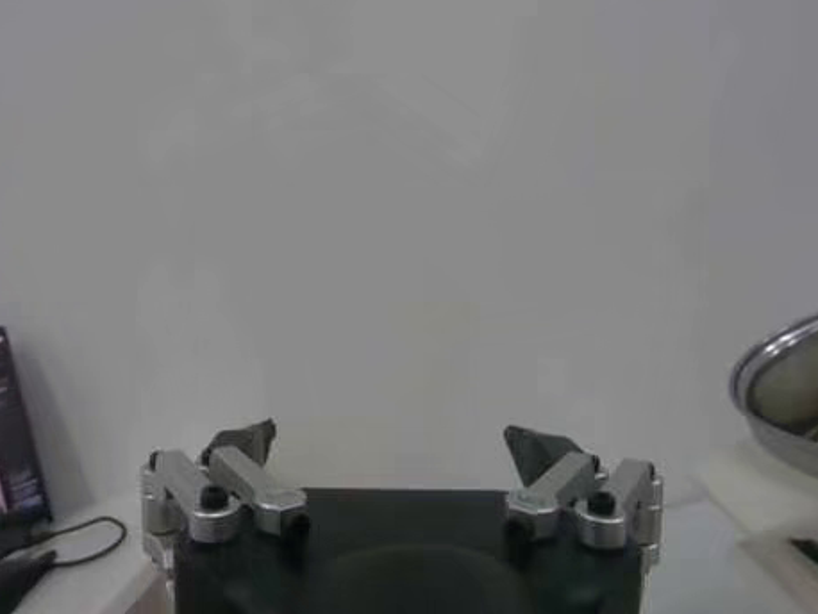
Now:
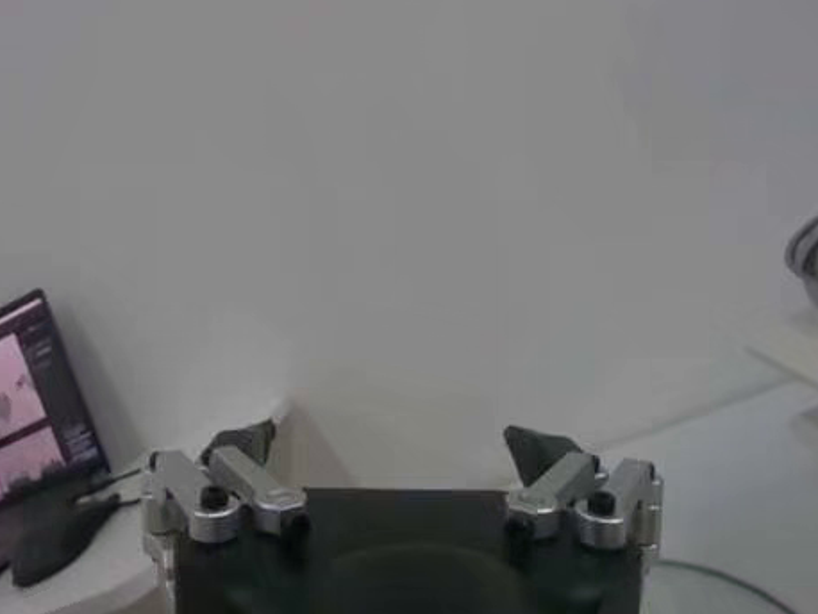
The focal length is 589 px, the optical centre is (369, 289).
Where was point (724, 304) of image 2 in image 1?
[681, 403]
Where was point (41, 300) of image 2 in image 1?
[3, 338]
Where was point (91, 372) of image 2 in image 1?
[46, 415]
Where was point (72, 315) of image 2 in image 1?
[32, 356]
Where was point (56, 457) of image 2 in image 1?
out of view
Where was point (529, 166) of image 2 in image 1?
[500, 252]
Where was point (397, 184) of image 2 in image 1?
[370, 257]
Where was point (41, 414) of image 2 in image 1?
out of view
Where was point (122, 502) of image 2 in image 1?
[57, 562]
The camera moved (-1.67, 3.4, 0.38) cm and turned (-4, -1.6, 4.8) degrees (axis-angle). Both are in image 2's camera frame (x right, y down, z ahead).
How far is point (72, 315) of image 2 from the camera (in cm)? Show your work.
Match in image 1: (32, 356)
Lens distortion: small
With the camera's turn undone = (32, 356) rotated by (4, 1.6, -4.8) degrees = (61, 341)
Disparity in y = 341 - 315 = 26 px
Pixels from centre = 341 - 289 = 52 px
Depth = (focal length · move down - pixels from centre · move ahead) / disparity = (589 · 3.4 - 52 · 0.38) / 26 = (2002.6 - 19.76) / 26 = 1982.84 / 26 = 76.3 cm
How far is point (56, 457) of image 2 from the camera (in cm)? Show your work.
Match in image 1: out of view, so can't triangulate
Estimated depth ≈ 73.4 cm
